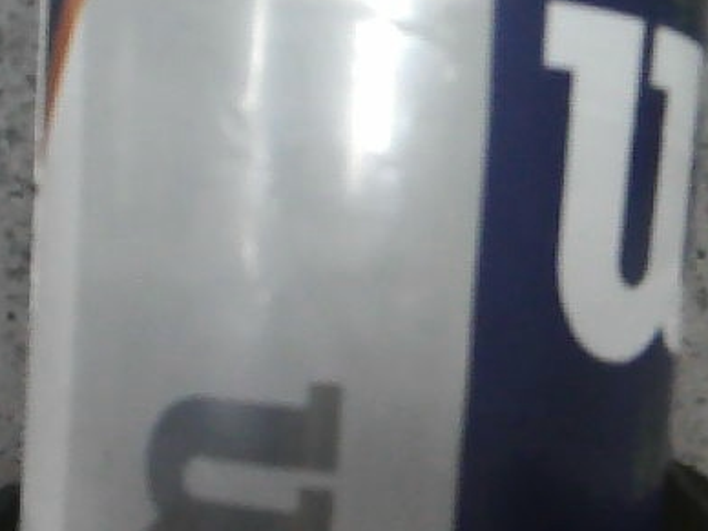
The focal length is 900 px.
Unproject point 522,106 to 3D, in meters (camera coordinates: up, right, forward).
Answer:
(0.013, 0.013, 0.072)

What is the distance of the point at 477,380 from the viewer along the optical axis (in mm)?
72

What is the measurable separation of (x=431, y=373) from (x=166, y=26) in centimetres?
3.4

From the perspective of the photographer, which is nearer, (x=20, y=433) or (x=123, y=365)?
(x=123, y=365)

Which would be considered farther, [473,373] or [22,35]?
[22,35]

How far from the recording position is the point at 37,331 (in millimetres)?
79

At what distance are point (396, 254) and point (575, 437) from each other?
0.023 m

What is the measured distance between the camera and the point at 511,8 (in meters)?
0.071

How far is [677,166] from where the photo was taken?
0.274ft

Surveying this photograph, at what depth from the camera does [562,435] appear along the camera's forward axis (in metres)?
0.076

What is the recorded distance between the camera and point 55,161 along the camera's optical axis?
0.250 ft

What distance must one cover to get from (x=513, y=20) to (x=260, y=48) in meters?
0.020

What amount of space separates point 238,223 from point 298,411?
0.015 metres

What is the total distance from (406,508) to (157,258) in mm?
28

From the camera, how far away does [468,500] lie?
73 mm

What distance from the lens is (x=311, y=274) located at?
2.73 inches

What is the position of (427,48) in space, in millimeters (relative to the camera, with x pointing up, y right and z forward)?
(17, 6, 70)

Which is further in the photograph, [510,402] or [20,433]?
[20,433]

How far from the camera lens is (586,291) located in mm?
77

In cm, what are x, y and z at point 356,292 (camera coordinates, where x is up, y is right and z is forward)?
(-0.2, 0.0, 7.0)
